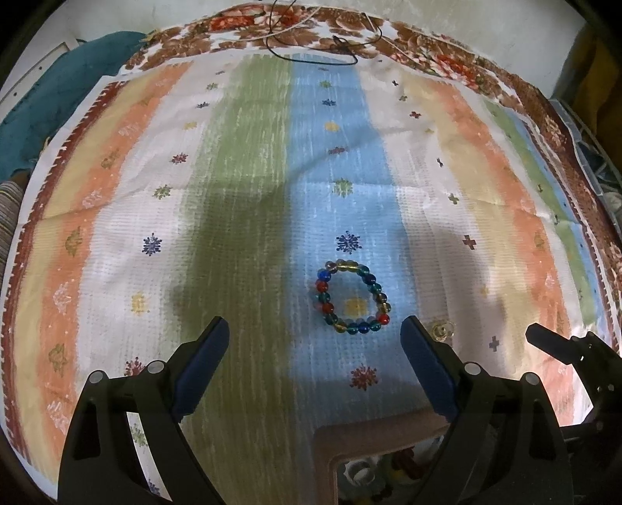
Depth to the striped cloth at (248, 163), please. 23.7 cm.
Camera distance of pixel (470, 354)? 17.8 cm.
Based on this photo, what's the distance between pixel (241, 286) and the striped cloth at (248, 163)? 13.5 cm.
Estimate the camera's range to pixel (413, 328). 10.2 cm.
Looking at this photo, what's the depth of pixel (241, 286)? 18.6 cm.
